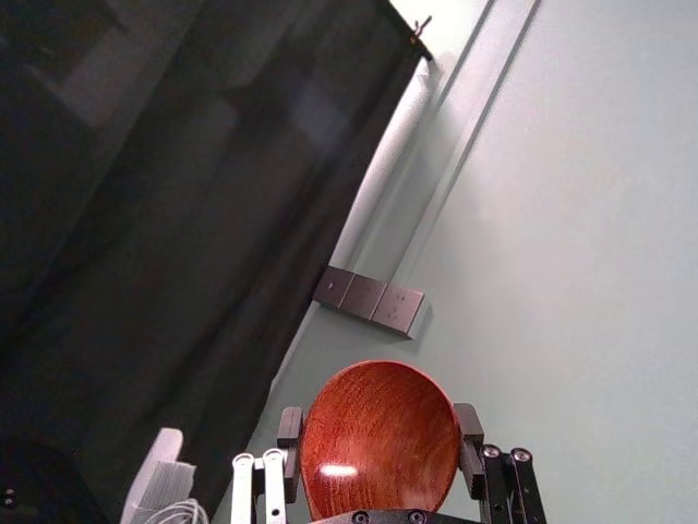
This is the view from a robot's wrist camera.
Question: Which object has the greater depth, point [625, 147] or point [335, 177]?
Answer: point [335, 177]

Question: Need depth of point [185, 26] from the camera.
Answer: 77 centimeters

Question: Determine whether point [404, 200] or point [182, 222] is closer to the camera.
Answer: point [182, 222]

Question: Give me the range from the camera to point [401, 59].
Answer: 109 centimeters

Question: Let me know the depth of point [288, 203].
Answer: 95 centimeters

